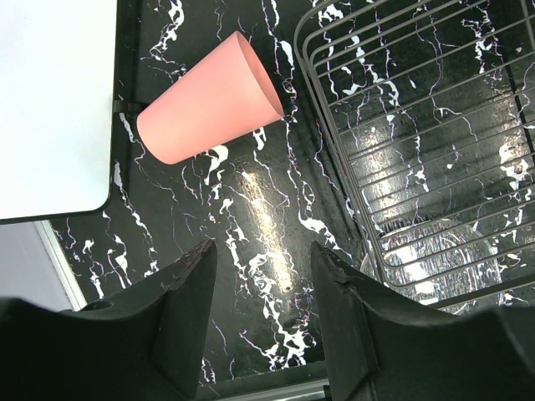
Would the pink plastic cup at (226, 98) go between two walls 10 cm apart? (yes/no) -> Yes.
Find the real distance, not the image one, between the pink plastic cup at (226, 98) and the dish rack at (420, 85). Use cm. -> Around 20 cm, point to point.
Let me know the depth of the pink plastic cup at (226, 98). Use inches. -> Roughly 11 in.
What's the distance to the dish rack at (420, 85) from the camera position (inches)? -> Depth: 13 in.
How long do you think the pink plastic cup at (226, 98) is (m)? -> About 0.14 m.
